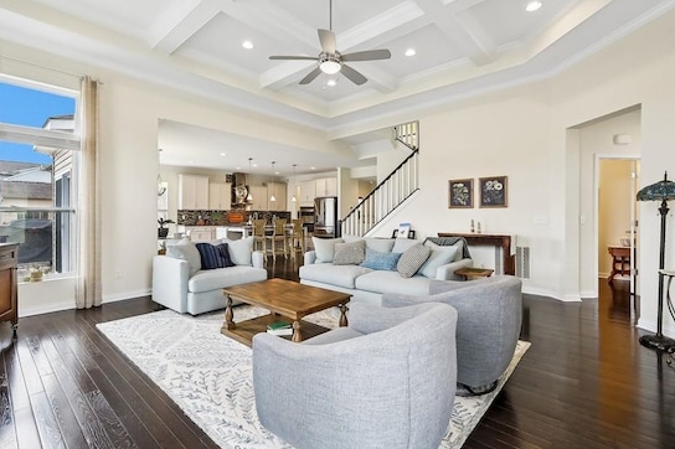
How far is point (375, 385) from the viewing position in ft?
4.22

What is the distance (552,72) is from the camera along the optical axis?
16.0 feet

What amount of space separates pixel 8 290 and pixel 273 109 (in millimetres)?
4747

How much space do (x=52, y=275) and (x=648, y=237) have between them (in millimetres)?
7249

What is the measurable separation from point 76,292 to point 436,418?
4817mm

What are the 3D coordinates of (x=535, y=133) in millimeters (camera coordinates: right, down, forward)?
(3072, -1423, 5173)

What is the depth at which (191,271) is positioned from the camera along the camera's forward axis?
4.36 metres

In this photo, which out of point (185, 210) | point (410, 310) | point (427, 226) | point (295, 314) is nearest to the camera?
point (410, 310)

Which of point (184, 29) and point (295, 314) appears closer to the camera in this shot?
point (295, 314)

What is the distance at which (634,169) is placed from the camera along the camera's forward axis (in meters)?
5.62

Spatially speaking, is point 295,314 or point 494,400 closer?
point 494,400

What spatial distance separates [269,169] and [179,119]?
5.72 m

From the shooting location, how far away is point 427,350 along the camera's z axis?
1354 mm

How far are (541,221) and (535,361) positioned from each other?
2.96 meters

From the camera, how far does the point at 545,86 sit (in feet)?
16.5

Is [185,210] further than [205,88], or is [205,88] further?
[185,210]

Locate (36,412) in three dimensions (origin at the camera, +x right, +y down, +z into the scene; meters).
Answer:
(-1.89, 1.17, 2.11)

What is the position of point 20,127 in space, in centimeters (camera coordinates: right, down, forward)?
(-388, -120, 404)

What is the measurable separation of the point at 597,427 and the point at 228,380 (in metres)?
2.43

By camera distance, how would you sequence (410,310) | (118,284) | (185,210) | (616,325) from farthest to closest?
(185,210) > (118,284) > (616,325) > (410,310)

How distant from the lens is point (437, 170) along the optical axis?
20.8ft

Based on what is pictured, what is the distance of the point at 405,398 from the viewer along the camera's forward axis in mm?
1297

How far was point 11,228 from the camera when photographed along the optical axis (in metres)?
4.14
